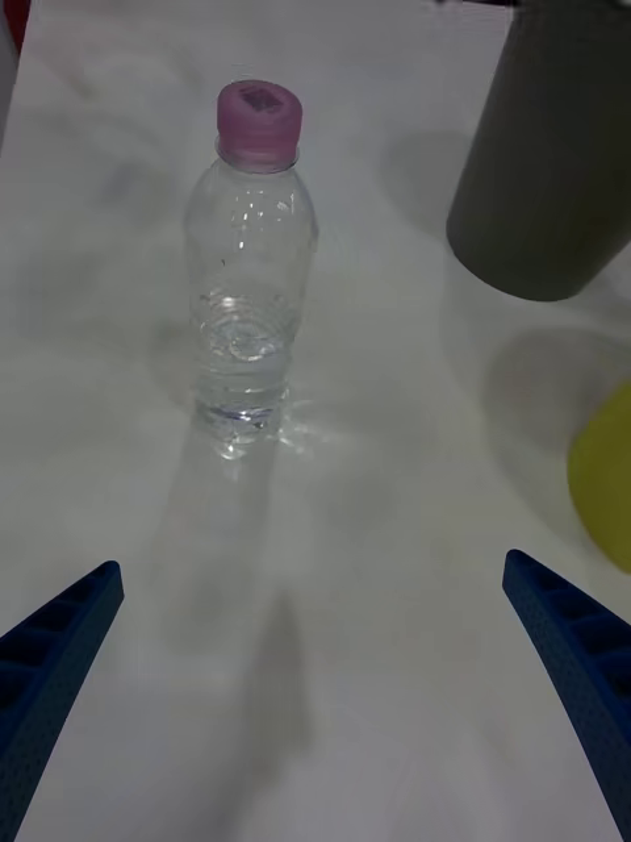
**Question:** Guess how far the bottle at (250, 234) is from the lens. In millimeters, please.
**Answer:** Looks like 215 mm.

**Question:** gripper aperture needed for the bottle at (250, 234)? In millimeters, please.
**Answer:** I'd estimate 56 mm.

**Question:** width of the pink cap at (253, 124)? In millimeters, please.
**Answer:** Around 31 mm, I'd say.

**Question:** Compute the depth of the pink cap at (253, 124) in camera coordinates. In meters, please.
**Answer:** 0.184 m or so.

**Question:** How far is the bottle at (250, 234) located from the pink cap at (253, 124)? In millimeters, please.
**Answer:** I get 43 mm.

